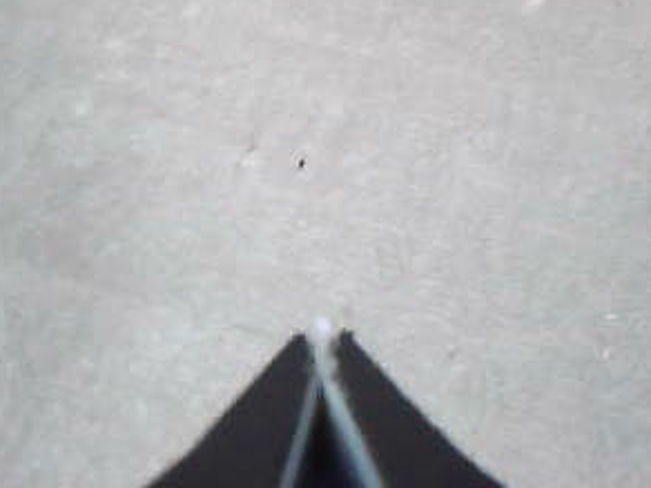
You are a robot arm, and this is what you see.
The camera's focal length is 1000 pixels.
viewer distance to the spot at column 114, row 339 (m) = 0.410
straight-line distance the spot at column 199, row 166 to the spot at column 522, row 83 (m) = 0.145
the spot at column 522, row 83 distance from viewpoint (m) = 0.431
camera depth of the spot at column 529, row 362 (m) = 0.382
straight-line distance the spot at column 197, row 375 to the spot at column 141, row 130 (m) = 0.119
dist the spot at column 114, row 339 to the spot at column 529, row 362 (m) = 0.164
